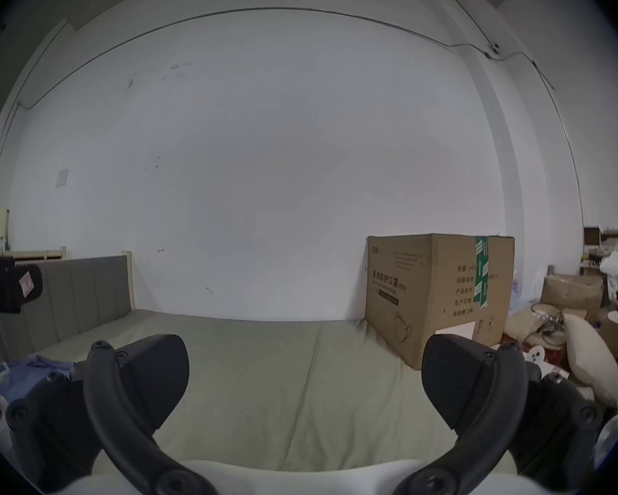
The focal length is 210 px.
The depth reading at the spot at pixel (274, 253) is 1169 millimeters.
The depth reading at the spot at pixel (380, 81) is 1192 millimeters.
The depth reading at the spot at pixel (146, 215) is 1068 millimeters.
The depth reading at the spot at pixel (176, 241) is 1100 millimeters.
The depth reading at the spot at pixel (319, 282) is 1200 millimeters.
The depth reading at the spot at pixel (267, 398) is 503 millimeters.
